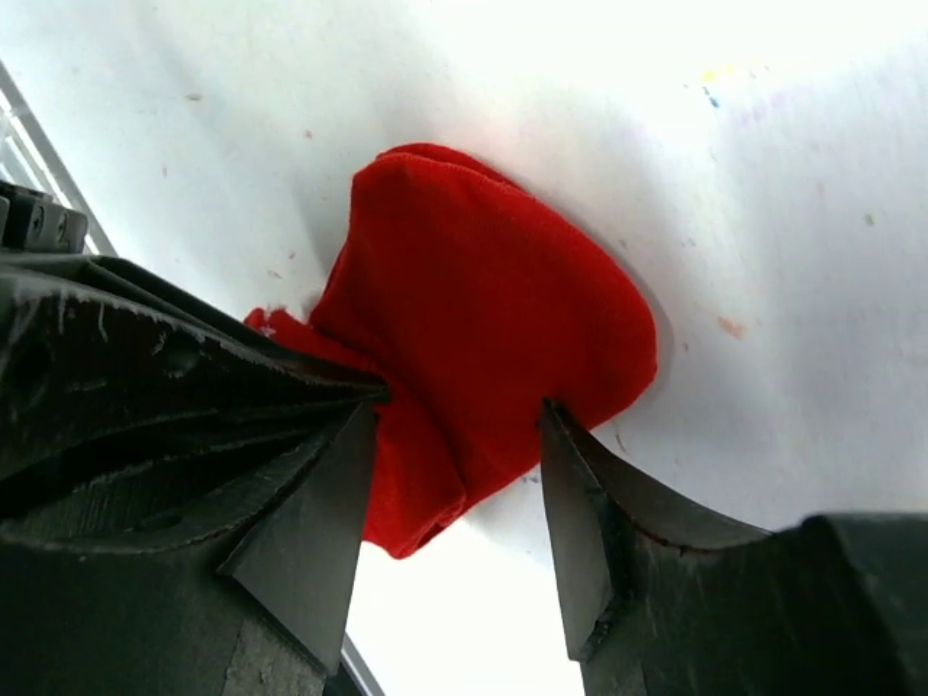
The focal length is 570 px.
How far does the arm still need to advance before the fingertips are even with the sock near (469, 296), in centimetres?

1.1

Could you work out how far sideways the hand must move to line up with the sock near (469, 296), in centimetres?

0.4 to the right

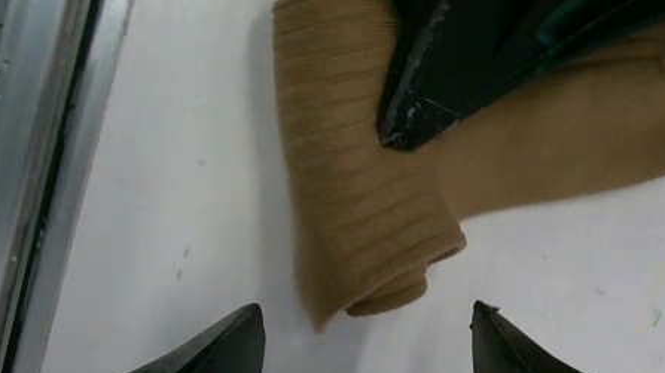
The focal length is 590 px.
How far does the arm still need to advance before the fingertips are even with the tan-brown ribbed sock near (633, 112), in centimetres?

8.6

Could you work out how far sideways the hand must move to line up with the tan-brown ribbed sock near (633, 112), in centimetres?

9.1 to the right

